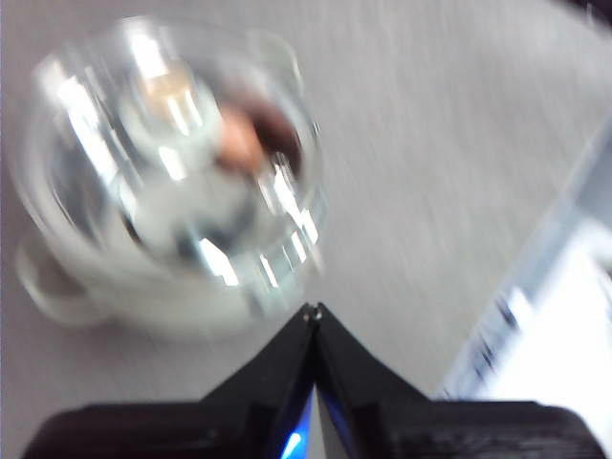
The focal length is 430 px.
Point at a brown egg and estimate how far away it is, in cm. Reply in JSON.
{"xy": [241, 145], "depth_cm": 44.4}
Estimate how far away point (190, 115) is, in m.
0.314
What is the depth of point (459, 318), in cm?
47.8
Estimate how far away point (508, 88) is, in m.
0.647
